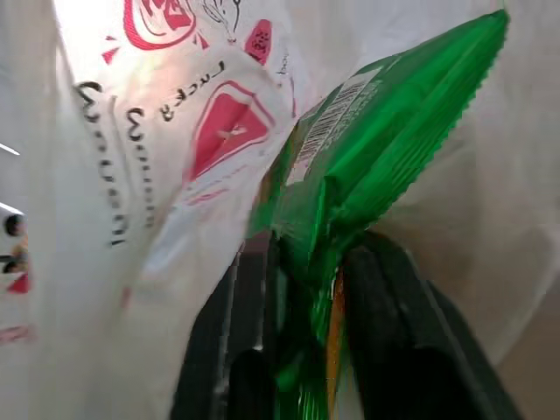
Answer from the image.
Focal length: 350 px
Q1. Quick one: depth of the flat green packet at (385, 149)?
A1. 74 mm

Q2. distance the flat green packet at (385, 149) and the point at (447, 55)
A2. 24 mm

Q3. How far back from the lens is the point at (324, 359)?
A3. 78 mm

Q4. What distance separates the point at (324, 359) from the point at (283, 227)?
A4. 34 mm

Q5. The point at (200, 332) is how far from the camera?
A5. 66 mm

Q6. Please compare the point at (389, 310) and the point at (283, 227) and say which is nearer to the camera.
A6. The point at (389, 310)

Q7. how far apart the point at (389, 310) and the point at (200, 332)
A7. 36 mm

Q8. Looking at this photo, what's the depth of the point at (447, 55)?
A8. 74 mm

